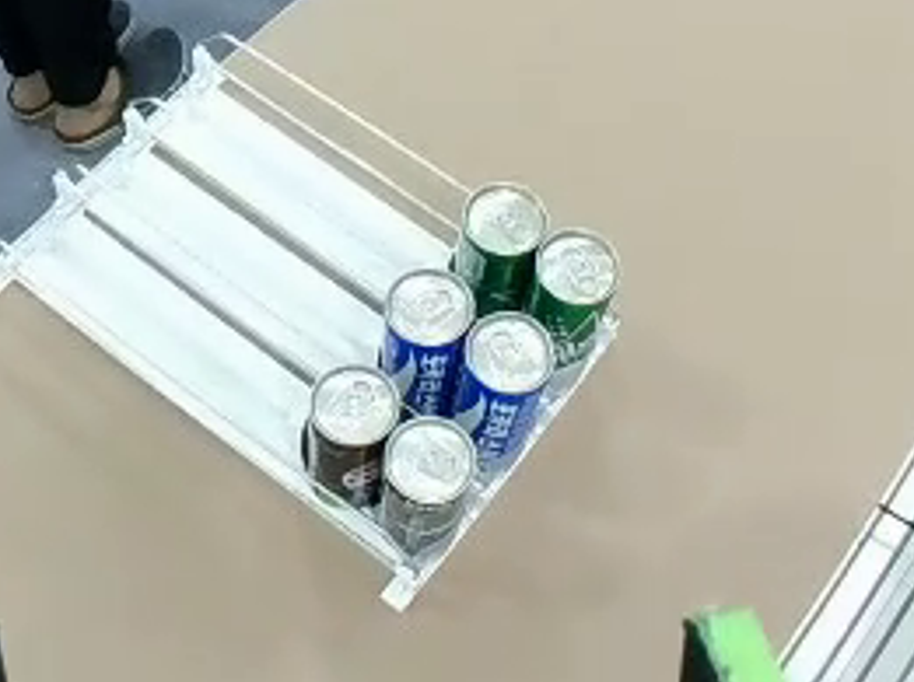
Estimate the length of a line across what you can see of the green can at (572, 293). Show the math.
Real size ≈ 8.3 cm
Edges: (563, 366), (580, 234)
Apparent size = sqrt((580 - 563)^2 + (366 - 234)^2) = 133 px
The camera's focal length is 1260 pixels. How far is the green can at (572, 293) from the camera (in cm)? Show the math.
Depth = focal length * real size / apparent size = 1260 * 8.3 / 133 = 78.6 cm
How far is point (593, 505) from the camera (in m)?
0.810
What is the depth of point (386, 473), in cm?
69.8
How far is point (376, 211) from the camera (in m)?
0.911
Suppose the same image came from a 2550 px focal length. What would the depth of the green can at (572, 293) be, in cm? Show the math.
Depth = focal length * real size / apparent size = 2550 * 8.3 / 133 = 159.1 cm
